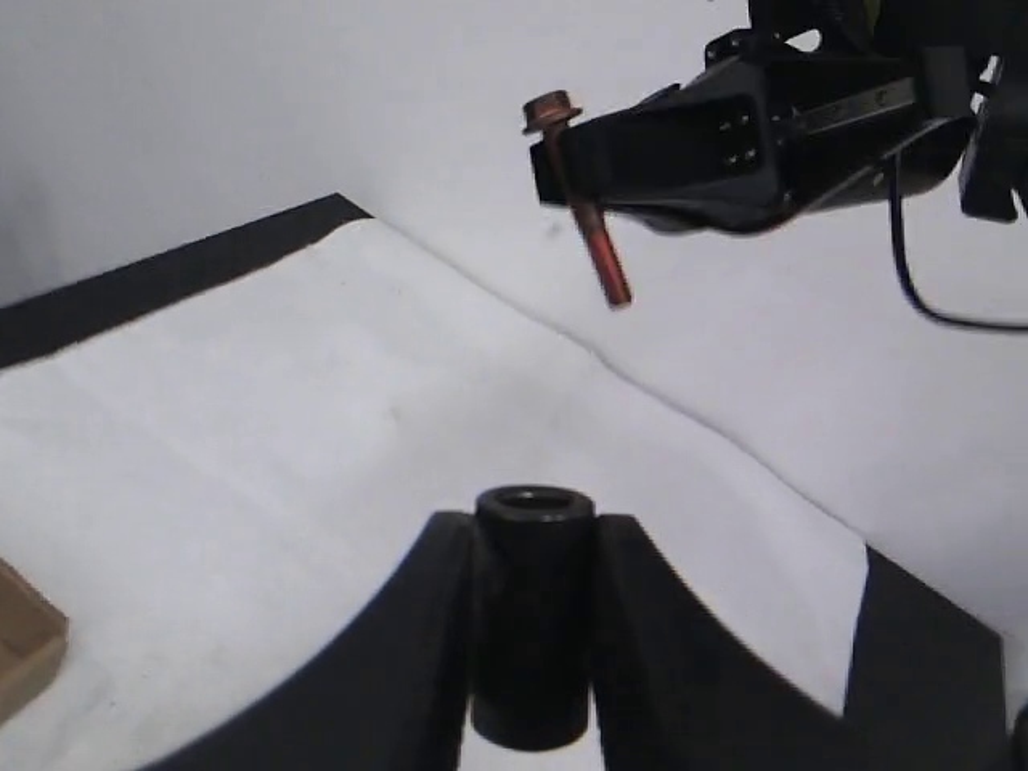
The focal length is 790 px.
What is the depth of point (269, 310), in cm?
64.1
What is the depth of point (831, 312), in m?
0.647
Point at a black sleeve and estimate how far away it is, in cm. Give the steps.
Pixel: (534, 644)
Edges: (476, 617), (590, 619)
Apparent size = sqrt((590 - 476)^2 + (619 - 617)^2) = 114 px
Physical size ≈ 1.6 cm
Depth = focal length * physical size / apparent size = 790 * 1.6 / 114 = 11.1 cm
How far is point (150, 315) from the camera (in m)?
0.588
